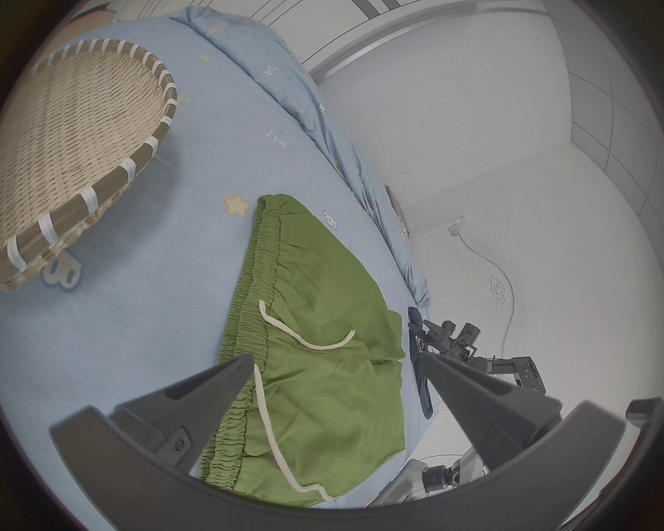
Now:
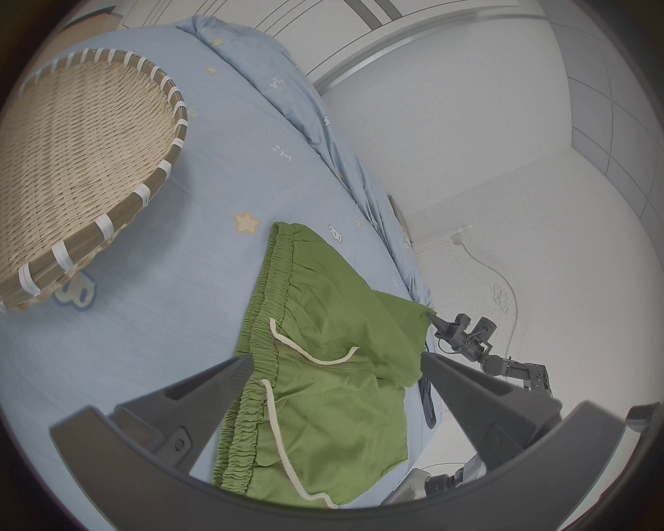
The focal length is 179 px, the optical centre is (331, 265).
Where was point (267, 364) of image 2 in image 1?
[256, 348]
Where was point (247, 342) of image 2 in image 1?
[235, 326]
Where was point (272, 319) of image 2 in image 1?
[261, 301]
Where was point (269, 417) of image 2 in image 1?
[259, 404]
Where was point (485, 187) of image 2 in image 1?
[483, 179]
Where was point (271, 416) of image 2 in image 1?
[260, 403]
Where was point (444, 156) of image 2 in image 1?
[442, 147]
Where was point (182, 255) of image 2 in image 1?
[170, 236]
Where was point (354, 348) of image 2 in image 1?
[351, 334]
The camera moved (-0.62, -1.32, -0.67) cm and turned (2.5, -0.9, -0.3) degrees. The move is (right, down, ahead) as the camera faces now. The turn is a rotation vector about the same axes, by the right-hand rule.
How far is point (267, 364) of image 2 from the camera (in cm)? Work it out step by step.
Match in image 1: (256, 348)
Lens distortion: too large to triangulate
Depth by eye ≈ 15.6 cm
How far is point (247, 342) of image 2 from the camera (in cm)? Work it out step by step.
Match in image 1: (235, 326)
Lens distortion: too large to triangulate
Depth by eye ≈ 16.1 cm
